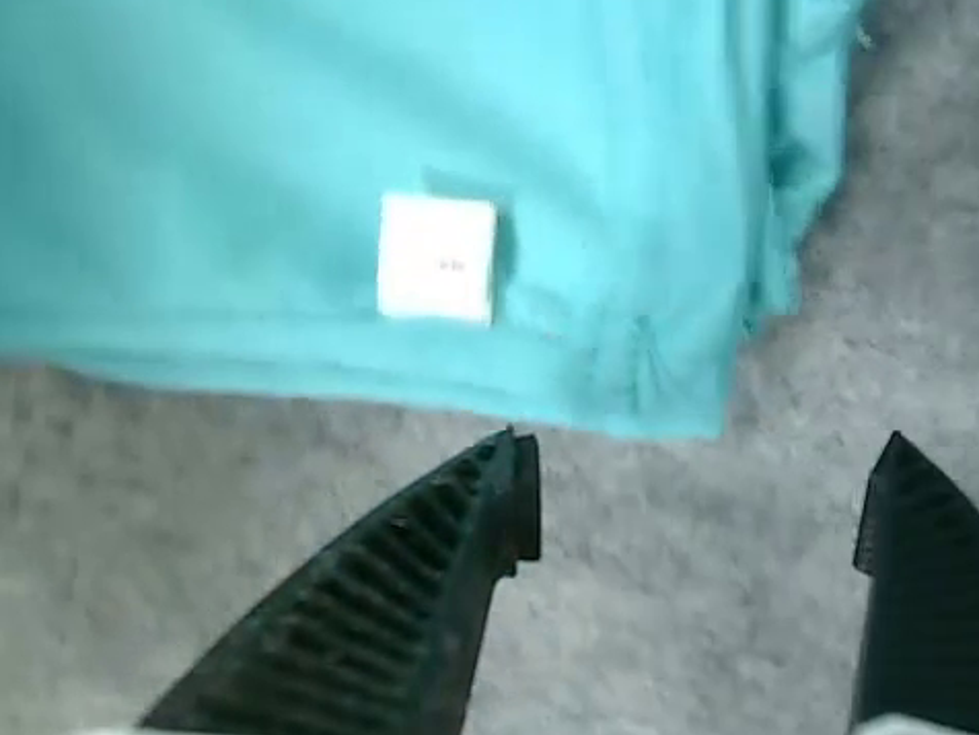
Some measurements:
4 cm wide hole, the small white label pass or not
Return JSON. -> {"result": true}
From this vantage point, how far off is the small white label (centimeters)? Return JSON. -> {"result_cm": 14.2}
